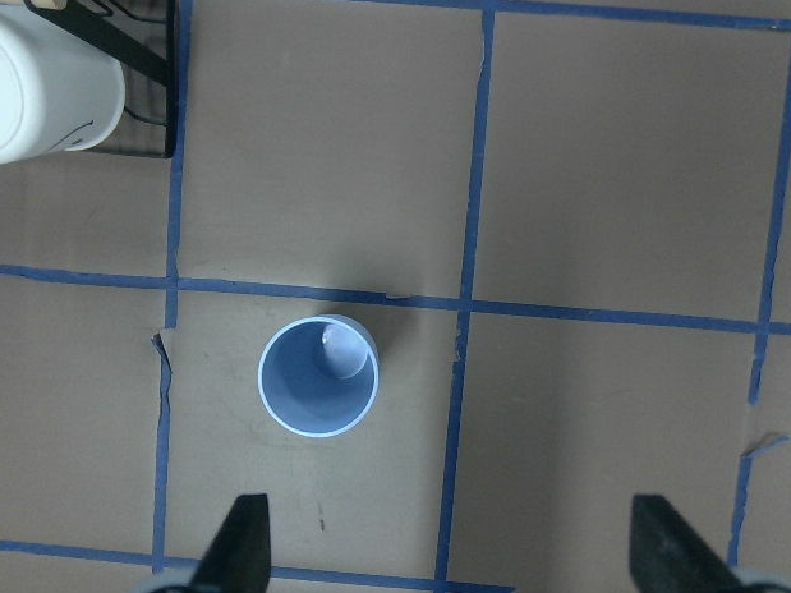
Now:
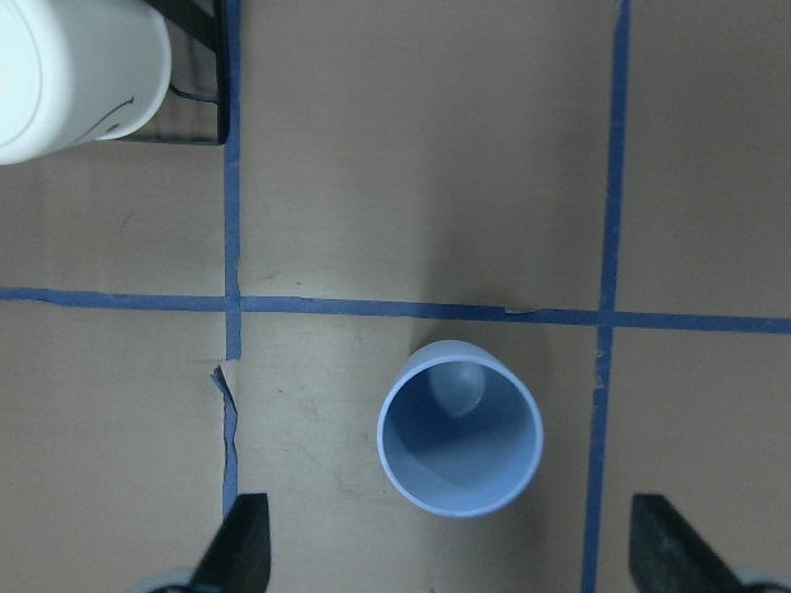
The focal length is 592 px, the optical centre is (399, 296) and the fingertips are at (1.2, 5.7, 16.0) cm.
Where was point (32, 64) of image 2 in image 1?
[17, 96]
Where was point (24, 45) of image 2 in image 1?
[12, 82]
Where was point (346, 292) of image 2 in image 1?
[262, 277]
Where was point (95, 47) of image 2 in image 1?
[63, 86]
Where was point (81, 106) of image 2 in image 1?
[51, 125]
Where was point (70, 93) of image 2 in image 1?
[43, 115]
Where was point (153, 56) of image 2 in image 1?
[110, 91]
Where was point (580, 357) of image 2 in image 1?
[443, 335]
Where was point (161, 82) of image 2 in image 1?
[116, 110]
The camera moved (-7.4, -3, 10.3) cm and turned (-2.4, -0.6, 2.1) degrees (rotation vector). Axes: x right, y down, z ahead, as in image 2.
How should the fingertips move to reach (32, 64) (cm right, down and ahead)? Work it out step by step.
Match in image 1: (17, 96)
Lens distortion: small, but there's too little parallax to triangulate reliably
Depth by eye ≈ 22.4 cm
Right of the camera = (x - centre x) * depth / focal length = (32 - 399) * 22.4 / 592 = -13.9 cm
Down from the camera = (y - centre y) * depth / focal length = (64 - 296) * 22.4 / 592 = -8.8 cm
From the fingertips = (right, down, depth) - fingertips = (-13.9, -8.8, 22.4) - (1.2, 5.7, 16.0) = (-15.1, -14.5, 6.4) cm
If I closed now, would that point be between the fingertips? no
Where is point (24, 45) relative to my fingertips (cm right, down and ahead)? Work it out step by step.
Match in image 1: (12, 82)
Lens distortion: small
Corrected for the turn = (12, 82) rotated by (2.4, 0.6, -2.1) degrees = (7, 70)
Parallax in y = 70 - 45 = 25 px
Pixels from centre = 70 - 296 = -226 px
Depth = (focal length * move down - pixels from centre * move ahead) / parallax = (592 * (-3) - (-226) * 10.3) / 25 = (-1776 - (-2327.8)) / 25 = 551.8 / 25 = 22.1 cm
Right of the camera = (x - centre x) * depth / focal length = (24 - 399) * 22.1 / 592 = -14.0 cm
Down from the camera = (y - centre y) * depth / focal length = (45 - 296) * 22.1 / 592 = -9.4 cm
From the fingertips = (right, down, depth) - fingertips = (-14.0, -9.4, 22.1) - (1.2, 5.7, 16.0) = (-15.2, -15.1, 6.1) cm
If I closed now, would that point be between the fingertips? no
